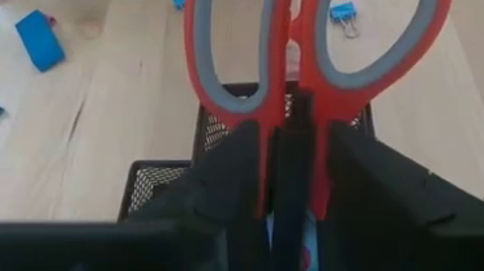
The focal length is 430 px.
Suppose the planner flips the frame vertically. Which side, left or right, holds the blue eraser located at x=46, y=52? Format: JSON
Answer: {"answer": "left"}
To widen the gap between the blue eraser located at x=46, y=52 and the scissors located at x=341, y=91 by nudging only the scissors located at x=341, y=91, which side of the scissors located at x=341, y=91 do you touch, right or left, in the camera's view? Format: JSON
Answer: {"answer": "left"}
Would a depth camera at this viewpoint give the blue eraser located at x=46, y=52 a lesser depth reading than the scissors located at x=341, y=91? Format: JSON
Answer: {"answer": "no"}
